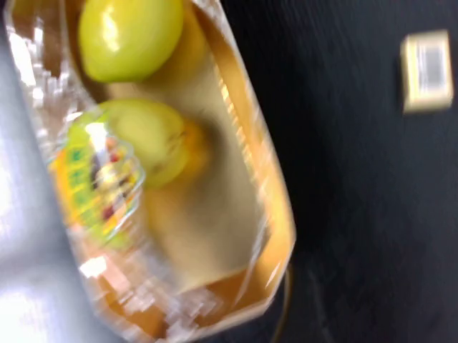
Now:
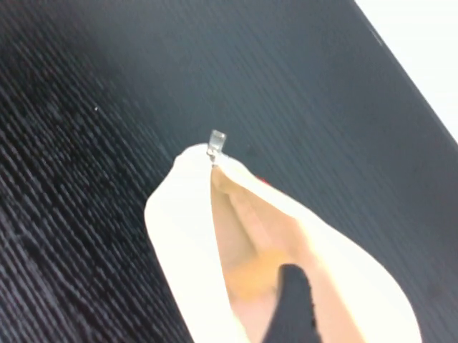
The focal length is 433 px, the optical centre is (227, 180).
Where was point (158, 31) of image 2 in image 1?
out of view
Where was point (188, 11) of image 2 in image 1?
out of view
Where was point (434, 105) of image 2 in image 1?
out of view
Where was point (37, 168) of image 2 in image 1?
out of view
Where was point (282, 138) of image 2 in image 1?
out of view
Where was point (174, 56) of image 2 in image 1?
out of view
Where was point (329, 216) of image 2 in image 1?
out of view
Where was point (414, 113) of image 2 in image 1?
out of view
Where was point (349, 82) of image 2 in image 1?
out of view
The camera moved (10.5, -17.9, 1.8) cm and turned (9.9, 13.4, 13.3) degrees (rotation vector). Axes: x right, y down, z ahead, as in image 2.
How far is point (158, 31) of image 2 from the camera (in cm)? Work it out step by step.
Same point in image 1: out of view, so can't triangulate
Estimated depth ≈ 31.0 cm
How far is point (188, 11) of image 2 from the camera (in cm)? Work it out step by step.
Same point in image 1: out of view, so can't triangulate
Estimated depth ≈ 31.7 cm
